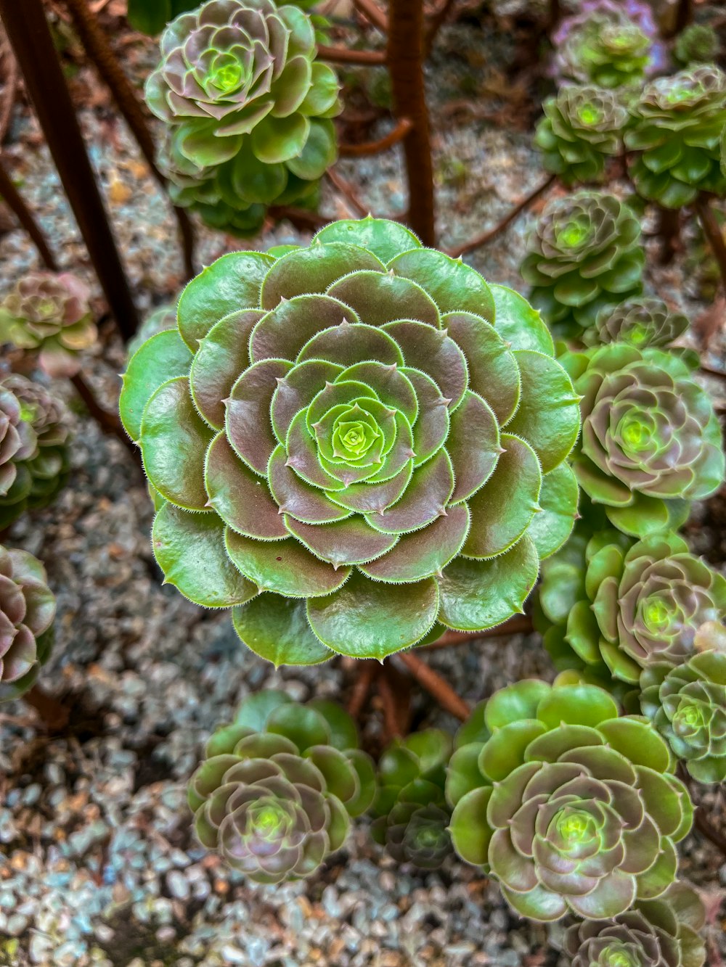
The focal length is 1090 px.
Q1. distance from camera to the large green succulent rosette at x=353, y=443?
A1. 39.7 cm.

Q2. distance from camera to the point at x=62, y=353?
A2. 59.4 cm.

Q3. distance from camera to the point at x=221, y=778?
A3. 53.1 cm.

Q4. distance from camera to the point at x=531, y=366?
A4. 41.4 cm.

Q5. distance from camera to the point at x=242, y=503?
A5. 39.3 cm.

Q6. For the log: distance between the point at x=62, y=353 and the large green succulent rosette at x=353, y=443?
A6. 26.1 cm.

